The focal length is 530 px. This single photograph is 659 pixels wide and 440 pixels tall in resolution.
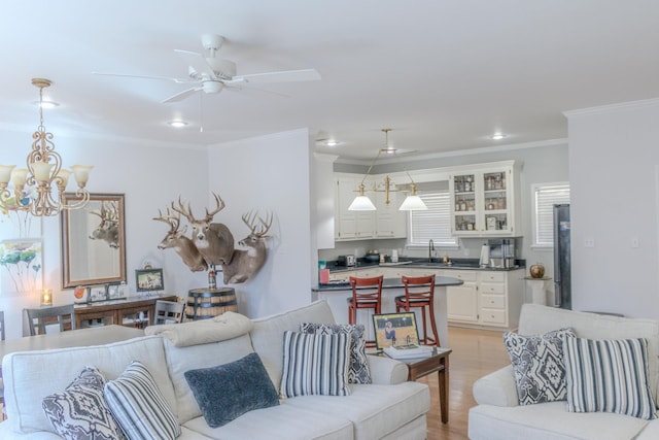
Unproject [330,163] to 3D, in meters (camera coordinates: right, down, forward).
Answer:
(0.01, -0.68, 6.37)

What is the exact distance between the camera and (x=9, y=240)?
204 inches

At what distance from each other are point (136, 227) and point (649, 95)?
17.7 ft

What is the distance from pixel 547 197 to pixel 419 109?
329cm

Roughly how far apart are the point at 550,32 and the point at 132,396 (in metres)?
2.91

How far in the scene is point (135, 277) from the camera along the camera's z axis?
6094 mm

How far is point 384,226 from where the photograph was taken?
8.83m

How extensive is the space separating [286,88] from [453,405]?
2857 millimetres

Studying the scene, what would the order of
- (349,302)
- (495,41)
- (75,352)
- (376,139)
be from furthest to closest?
1. (376,139)
2. (349,302)
3. (495,41)
4. (75,352)

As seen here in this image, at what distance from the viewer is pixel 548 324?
3.33 meters

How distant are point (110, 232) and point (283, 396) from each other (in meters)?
3.66

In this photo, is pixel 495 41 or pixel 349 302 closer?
pixel 495 41

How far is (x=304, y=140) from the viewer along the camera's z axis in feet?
19.2

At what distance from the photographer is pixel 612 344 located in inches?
117

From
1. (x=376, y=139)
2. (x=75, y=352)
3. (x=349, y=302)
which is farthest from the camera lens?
(x=376, y=139)

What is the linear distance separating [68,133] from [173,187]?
52.8 inches

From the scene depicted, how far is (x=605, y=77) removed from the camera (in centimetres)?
401

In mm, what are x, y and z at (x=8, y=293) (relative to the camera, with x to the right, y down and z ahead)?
(-3136, 715, 5188)

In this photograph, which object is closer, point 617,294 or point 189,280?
point 617,294

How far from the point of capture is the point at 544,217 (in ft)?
24.2

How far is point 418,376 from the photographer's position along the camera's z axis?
11.8ft

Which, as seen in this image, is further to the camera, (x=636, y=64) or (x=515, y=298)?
(x=515, y=298)

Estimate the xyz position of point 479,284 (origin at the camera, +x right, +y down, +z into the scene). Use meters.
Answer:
(2.09, 0.91, 7.41)
